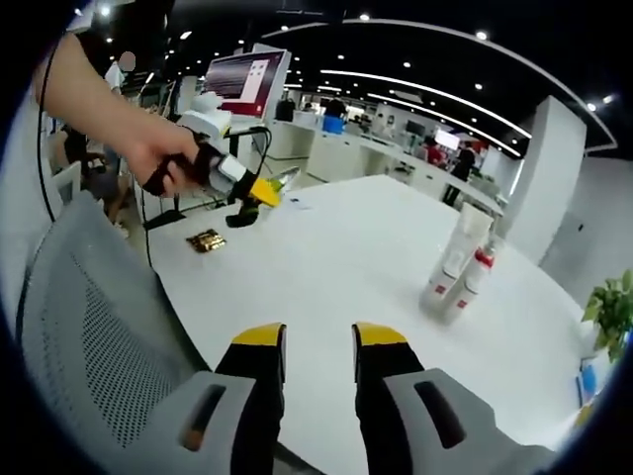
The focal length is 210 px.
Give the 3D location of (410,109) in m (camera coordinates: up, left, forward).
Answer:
(3.478, -2.592, 4.696)

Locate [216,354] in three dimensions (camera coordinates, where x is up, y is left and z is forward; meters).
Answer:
(-0.138, 0.116, 0.189)

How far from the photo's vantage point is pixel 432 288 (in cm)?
30.1

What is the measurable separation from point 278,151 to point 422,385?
3927mm

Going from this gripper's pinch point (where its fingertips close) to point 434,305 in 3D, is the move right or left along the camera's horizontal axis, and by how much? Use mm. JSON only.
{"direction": "right", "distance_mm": 184}

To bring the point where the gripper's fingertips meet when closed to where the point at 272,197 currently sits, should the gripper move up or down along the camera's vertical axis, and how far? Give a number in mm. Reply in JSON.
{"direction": "up", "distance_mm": 103}

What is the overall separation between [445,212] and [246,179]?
0.922 m

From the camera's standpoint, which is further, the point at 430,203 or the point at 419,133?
the point at 419,133

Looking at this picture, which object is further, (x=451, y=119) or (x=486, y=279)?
(x=451, y=119)

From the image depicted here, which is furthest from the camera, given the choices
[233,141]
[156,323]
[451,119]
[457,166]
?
[451,119]

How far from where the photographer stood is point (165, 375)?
5.57 inches

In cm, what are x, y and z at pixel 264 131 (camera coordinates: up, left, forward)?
(26.7, 14.0, 48.7)

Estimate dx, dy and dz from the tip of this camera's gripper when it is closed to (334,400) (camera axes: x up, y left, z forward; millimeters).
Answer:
(-127, -7, 47)

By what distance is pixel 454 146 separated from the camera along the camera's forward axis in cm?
376.1

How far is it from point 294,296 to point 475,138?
629.5 centimetres

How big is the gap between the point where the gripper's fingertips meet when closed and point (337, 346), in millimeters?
142

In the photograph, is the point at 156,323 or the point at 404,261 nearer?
the point at 156,323

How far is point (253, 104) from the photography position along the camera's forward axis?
48.1cm

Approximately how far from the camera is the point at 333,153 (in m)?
2.818

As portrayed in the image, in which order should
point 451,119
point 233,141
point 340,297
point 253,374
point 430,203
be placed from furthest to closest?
1. point 451,119
2. point 430,203
3. point 233,141
4. point 340,297
5. point 253,374

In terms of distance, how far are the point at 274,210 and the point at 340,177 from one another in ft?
8.370

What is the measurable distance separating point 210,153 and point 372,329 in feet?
0.803

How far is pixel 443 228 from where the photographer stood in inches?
26.60

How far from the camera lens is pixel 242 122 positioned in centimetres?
48.4

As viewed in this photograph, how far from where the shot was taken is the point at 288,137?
3496mm

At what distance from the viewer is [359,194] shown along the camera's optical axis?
73.3cm

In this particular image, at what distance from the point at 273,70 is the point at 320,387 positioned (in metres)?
0.676
